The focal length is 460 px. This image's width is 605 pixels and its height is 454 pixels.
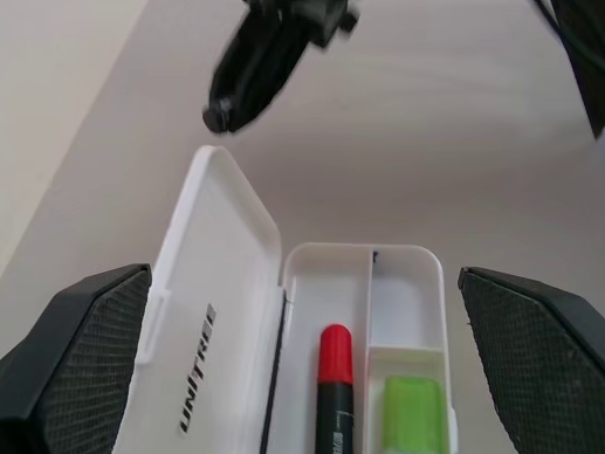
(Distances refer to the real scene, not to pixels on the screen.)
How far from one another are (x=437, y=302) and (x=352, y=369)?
0.06 meters

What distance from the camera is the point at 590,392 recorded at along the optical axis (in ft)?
0.21

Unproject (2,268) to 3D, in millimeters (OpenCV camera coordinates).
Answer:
(-184, 25, 270)

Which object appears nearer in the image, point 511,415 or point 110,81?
point 511,415

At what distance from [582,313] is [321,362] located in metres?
0.16

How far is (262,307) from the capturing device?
0.23 meters

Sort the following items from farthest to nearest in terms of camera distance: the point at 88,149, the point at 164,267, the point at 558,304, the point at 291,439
the point at 88,149 → the point at 291,439 → the point at 164,267 → the point at 558,304

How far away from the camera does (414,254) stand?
248 millimetres

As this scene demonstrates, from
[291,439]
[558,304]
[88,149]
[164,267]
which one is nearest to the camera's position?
[558,304]

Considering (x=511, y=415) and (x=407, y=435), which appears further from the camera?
(x=407, y=435)

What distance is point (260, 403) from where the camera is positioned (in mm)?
214

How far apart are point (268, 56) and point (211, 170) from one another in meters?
0.08

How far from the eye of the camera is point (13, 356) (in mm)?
60

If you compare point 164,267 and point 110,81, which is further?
point 110,81

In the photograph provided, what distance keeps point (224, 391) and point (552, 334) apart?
155 mm

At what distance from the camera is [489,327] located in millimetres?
92

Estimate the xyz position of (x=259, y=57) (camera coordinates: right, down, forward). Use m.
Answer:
(-0.023, -0.087, 0.241)

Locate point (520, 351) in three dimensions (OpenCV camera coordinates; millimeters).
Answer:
(37, 21, 80)

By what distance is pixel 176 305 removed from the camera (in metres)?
0.16

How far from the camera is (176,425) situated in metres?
0.16

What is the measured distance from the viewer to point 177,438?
159 millimetres

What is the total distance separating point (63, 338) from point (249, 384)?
0.531ft

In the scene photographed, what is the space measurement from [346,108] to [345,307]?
14.0 cm
